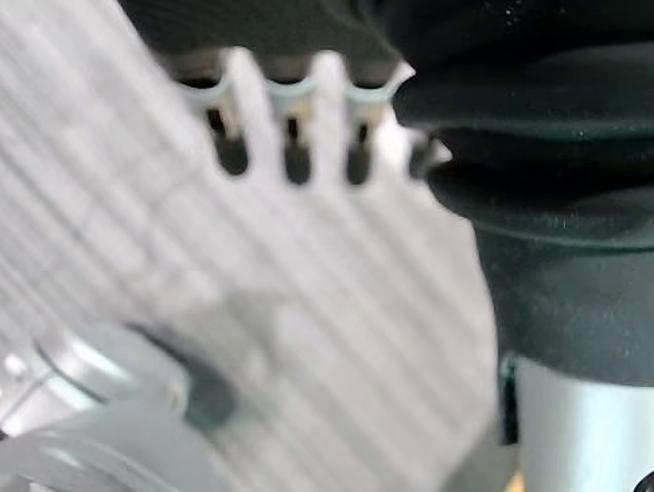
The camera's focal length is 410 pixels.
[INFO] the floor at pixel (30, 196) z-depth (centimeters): 51.9
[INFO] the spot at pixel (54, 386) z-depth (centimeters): 22.9
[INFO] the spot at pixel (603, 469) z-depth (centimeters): 7.8
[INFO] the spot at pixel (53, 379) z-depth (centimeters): 23.0
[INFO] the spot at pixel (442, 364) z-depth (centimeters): 68.9
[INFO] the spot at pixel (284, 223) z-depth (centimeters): 64.1
